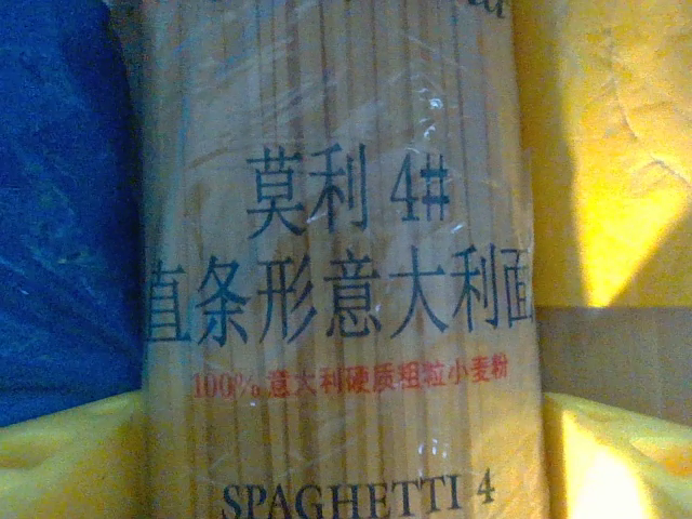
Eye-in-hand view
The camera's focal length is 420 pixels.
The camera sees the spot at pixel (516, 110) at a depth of 7.8 cm.
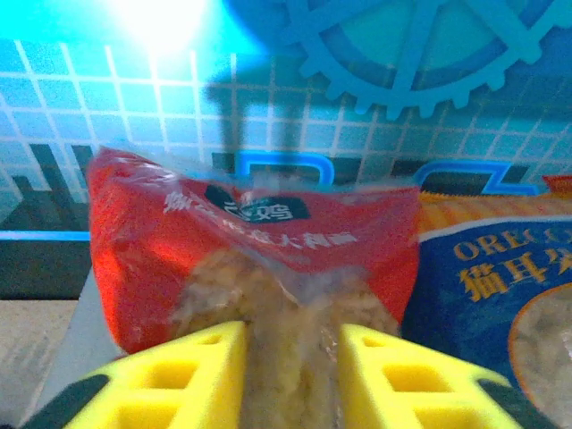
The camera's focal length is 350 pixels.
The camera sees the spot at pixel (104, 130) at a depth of 36.5 cm.
